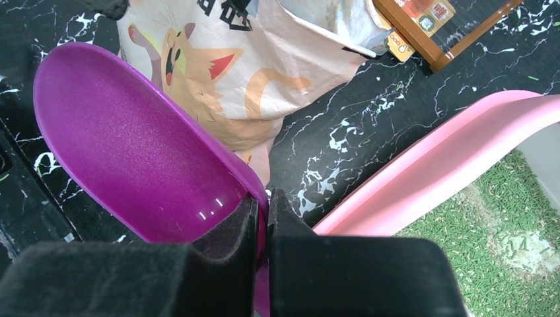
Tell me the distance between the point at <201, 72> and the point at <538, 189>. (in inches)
About 15.8 in.
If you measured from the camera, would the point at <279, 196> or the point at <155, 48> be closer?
The closer one is the point at <279, 196>.
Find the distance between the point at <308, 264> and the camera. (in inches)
Somewhere near 1.3 in.
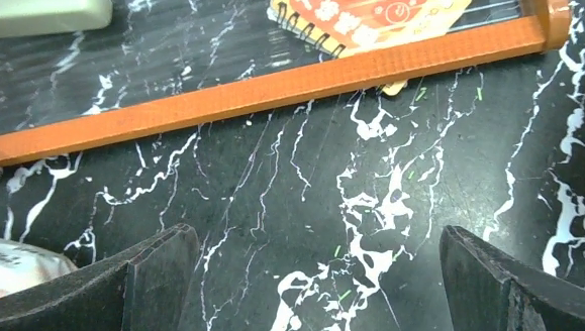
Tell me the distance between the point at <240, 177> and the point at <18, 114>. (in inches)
About 7.1 in.
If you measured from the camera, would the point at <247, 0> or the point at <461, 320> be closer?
The closer one is the point at <461, 320>.
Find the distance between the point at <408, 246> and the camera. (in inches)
Somewhere near 10.1 in.
